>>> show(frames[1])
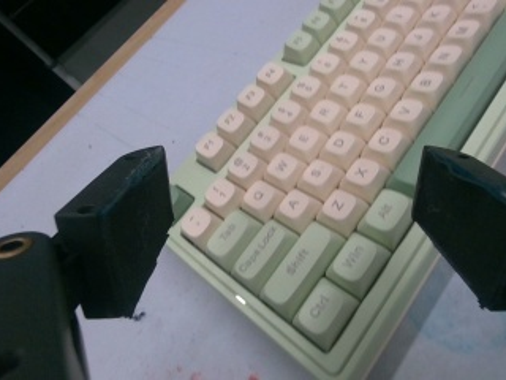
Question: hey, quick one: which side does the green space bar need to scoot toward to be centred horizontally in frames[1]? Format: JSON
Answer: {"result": "left"}

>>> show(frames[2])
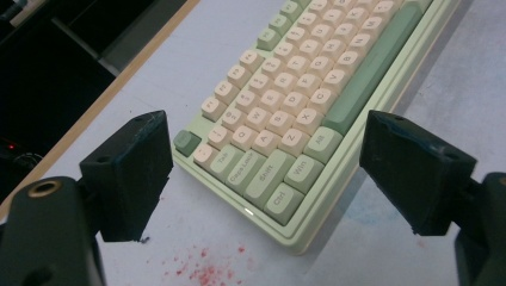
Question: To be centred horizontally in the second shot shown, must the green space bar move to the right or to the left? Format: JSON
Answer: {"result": "left"}

